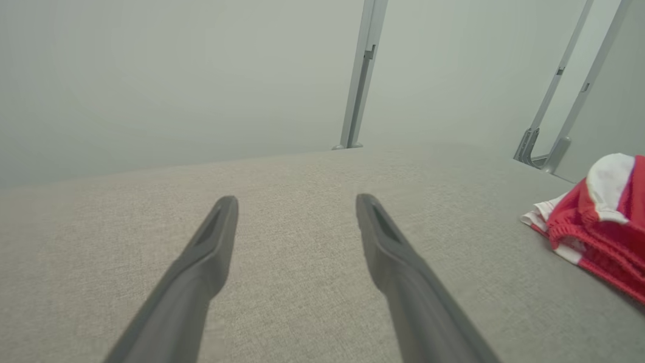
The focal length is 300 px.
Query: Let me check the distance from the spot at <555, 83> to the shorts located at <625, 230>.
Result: 126.1 centimetres
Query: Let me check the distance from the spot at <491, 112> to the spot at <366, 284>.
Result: 111.4 centimetres
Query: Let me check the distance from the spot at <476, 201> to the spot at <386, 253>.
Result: 34.1 centimetres
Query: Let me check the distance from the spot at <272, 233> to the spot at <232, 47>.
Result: 44.6 centimetres
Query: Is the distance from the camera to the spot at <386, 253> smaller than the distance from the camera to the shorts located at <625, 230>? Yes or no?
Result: Yes
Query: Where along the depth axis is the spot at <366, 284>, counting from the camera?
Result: 22.2 centimetres
